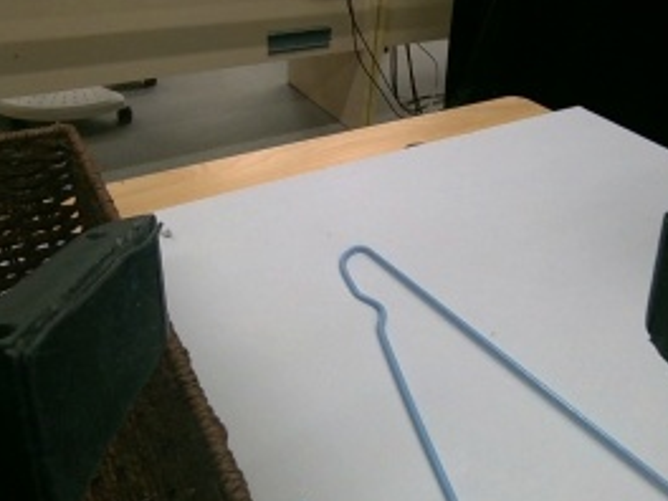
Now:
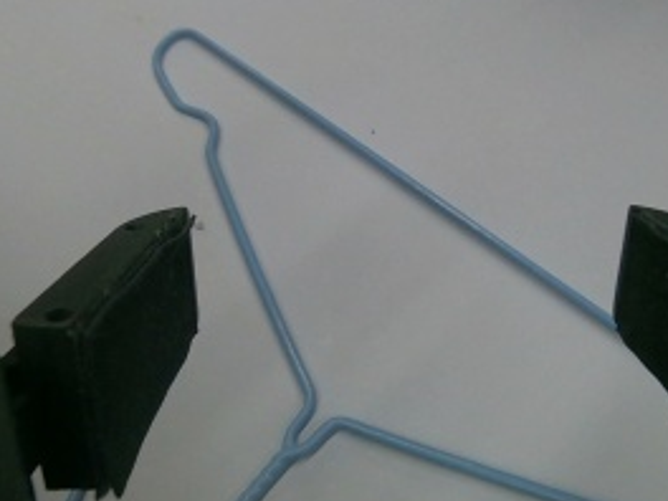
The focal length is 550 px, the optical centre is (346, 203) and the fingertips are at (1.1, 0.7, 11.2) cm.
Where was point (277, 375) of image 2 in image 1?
[427, 487]
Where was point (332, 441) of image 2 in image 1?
out of view
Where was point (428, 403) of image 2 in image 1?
out of view
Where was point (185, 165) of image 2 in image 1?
[361, 334]
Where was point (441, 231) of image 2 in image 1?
[546, 408]
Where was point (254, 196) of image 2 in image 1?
[410, 362]
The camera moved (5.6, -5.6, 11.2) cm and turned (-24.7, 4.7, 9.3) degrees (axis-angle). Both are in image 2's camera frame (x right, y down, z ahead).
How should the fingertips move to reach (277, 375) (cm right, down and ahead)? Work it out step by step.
In image 1: (427, 487)
Lens distortion: small
Corrected for the turn = (427, 487) rotated by (24.7, -4.7, -9.3) degrees = (396, 217)
Shift in y = 217 - 375 = -158 px
Pixels from centre = 217 - 203 = 14 px
Depth = (focal length · move down - pixels from centre · move ahead) / shift = (550 · (-5.6) - 14 · 11.2) / (-158) = (-3080 - 156.8) / (-158) = -3236.8 / (-158) = 20.5 cm
Right of the camera = (x - centre x) · depth / focal length = (277 - 346) · 20.5 / 550 = -2.6 cm
Down from the camera = (y - centre y) · depth / focal length = (375 - 203) · 20.5 / 550 = 6.4 cm
From the fingertips = (right, down, depth) - fingertips = (-2.6, 6.4, 20.5) - (1.1, 0.7, 11.2) = (-3.7, 5.7, 9.3) cm
If I closed now, would that point be between the fingertips? no
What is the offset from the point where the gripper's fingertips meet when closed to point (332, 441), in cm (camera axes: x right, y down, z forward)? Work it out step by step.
In image 1: out of view, so can't triangulate
Depth ≈ 19.3 cm
Right of the camera = (x - centre x) · depth / focal length = (332 - 346) · 19.3 / 550 = -0.5 cm
Down from the camera = (y - centre y) · depth / focal length = (441 - 203) · 19.3 / 550 = 8.4 cm
From the fingertips = (right, down, depth) - fingertips = (-0.5, 8.4, 19.3) - (1.1, 0.7, 11.2) = (-1.6, 7.7, 8.1) cm
If I closed now, would that point be between the fingertips? no
